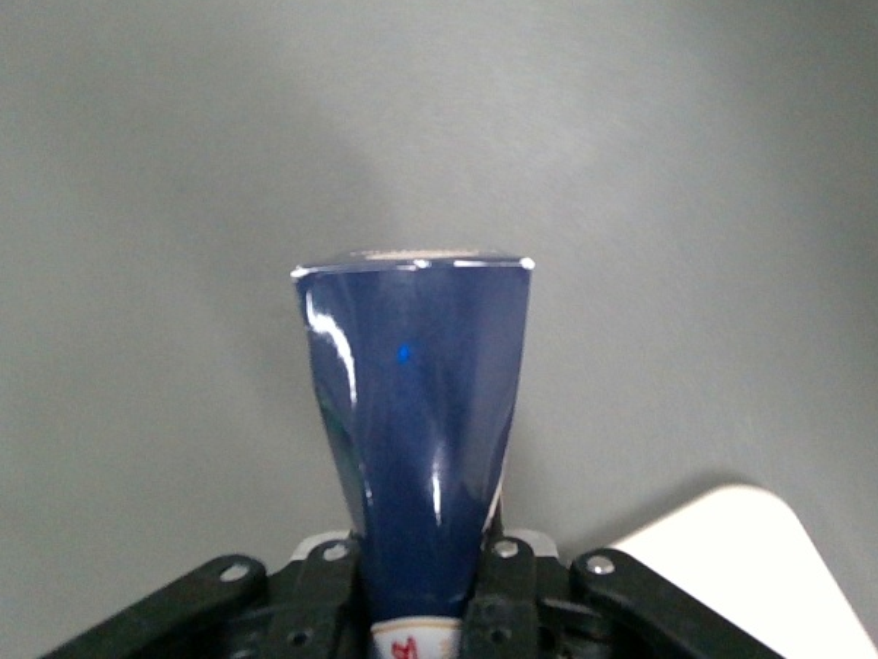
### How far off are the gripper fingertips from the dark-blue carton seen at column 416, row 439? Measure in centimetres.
That's about 5.5 cm.

